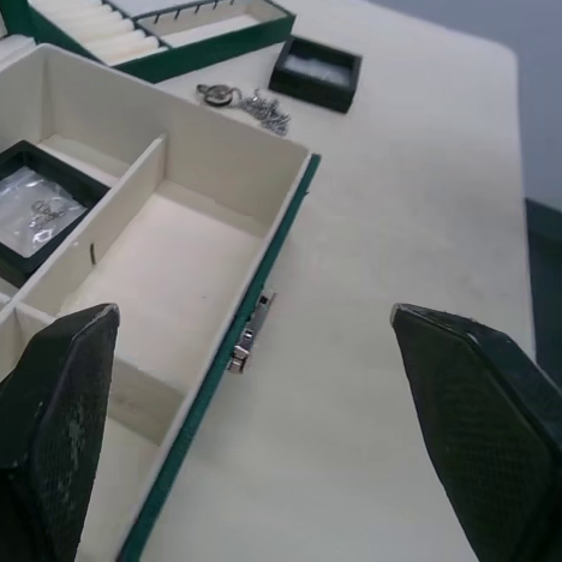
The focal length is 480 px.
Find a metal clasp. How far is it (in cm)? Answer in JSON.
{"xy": [240, 358], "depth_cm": 17.1}
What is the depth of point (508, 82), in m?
0.473
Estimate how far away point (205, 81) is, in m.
0.388
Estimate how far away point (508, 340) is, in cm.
7.5
